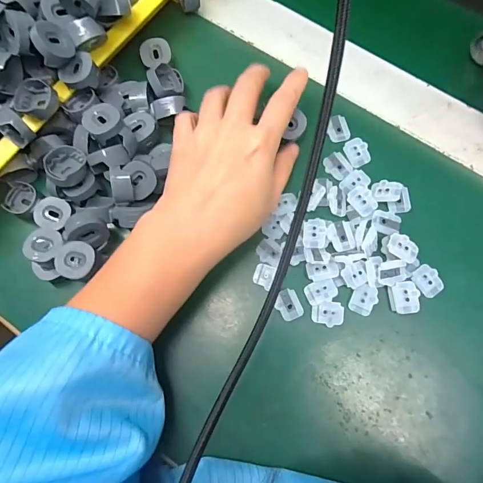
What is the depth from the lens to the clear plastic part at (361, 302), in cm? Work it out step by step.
Edges: (368, 284), (355, 312)
True span parallel to the image plane: about 2.2 cm
Span in the image = sqrt((368 - 355)^2 + (312 - 284)^2) = 31 px
Focal length: about 370 px
Depth = focal length * true span / span in the image = 370 * 2.2 / 31 = 26.3 cm
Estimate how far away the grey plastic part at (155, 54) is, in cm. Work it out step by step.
Edges: (139, 52), (171, 52)
True span parallel to the image plane: about 2.7 cm
Span in the image = 171 - 139 = 32 px
Depth = focal length * true span / span in the image = 370 * 2.7 / 32 = 31.2 cm
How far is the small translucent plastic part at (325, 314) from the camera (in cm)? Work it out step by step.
Edges: (311, 314), (344, 314)
True span parallel to the image plane: about 2.3 cm
Span in the image = 344 - 311 = 33 px
Depth = focal length * true span / span in the image = 370 * 2.3 / 33 = 25.8 cm
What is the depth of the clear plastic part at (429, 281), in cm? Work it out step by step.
Edges: (418, 267), (438, 294)
True span parallel to the image plane: about 2.3 cm
Span in the image = sqrt((438 - 418)^2 + (294 - 267)^2) = 34 px
Depth = focal length * true span / span in the image = 370 * 2.3 / 34 = 25.0 cm
